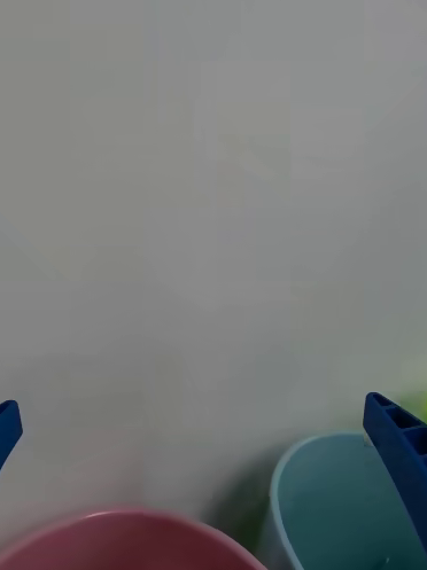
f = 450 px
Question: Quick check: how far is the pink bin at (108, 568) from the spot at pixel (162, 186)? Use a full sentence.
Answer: The 3D distance between the pink bin at (108, 568) and the spot at pixel (162, 186) comes to 20.7 centimetres.

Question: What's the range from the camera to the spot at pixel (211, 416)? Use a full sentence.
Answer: The spot at pixel (211, 416) sits 28.2 centimetres from the camera.

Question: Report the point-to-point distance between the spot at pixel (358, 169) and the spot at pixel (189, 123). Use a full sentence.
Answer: As the crow flies, the spot at pixel (358, 169) to the spot at pixel (189, 123) is 11.6 centimetres.

